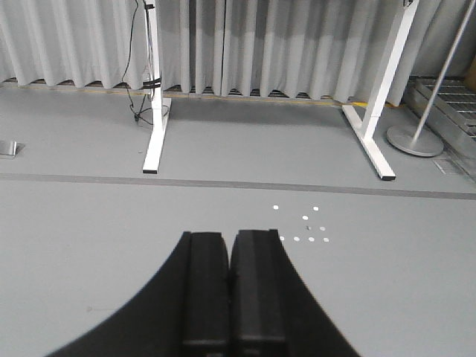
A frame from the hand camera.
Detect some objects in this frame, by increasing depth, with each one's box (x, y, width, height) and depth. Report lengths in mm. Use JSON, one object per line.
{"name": "white metal frame", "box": [143, 0, 28, 174], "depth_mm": 1579}
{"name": "round metal stand base", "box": [387, 126, 57, 31], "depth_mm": 1855}
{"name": "white metal frame", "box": [342, 0, 77, 181], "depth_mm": 1857}
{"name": "white corrugated panel", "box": [0, 0, 476, 104], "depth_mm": 2038}

